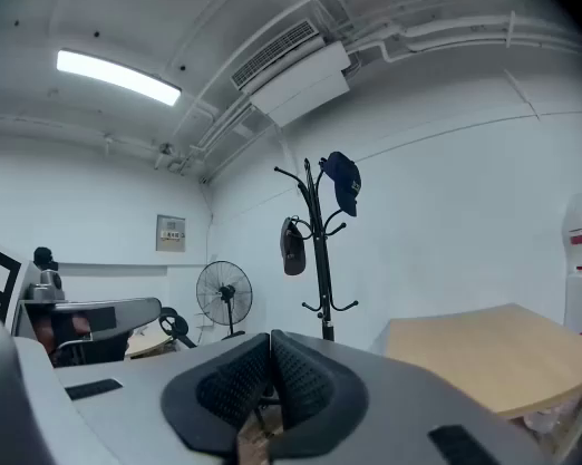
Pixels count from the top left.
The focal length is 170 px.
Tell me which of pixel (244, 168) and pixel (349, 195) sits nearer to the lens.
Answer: Pixel (349, 195).
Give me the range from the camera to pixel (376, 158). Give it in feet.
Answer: About 5 ft.
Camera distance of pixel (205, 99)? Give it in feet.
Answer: About 6 ft.
